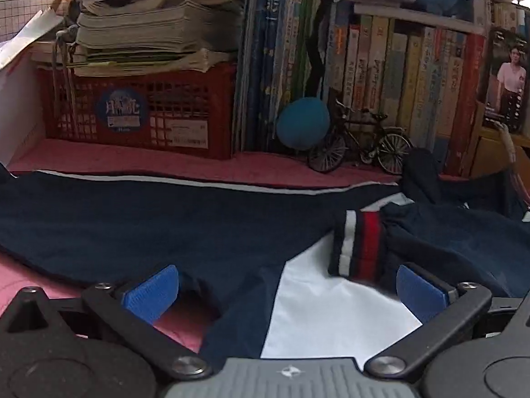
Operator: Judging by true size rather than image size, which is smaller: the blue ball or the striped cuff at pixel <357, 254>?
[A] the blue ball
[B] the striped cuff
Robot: B
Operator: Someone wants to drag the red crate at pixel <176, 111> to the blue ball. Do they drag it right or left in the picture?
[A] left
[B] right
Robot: B
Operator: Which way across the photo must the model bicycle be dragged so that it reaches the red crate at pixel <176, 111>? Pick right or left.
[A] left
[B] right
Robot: A
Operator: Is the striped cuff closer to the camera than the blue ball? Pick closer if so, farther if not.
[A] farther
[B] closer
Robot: B
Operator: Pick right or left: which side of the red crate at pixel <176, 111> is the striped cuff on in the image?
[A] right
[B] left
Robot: A
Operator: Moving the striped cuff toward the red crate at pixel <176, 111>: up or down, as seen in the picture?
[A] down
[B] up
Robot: B
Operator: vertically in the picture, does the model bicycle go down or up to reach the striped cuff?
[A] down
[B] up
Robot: A
